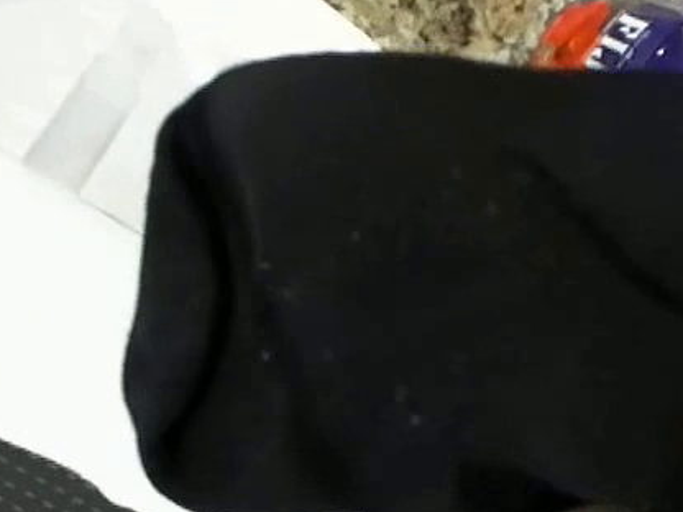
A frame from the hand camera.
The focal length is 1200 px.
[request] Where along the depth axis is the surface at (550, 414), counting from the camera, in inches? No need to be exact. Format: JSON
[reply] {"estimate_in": 6}
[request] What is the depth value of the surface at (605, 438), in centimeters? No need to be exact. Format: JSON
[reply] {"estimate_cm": 14}
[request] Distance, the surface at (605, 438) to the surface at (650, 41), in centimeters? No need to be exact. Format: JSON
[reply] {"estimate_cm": 40}
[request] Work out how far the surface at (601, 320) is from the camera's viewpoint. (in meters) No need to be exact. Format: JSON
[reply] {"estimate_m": 0.14}
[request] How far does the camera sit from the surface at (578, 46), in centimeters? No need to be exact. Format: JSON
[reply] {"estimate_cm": 57}
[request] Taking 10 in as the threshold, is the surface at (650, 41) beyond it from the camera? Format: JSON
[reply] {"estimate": true}
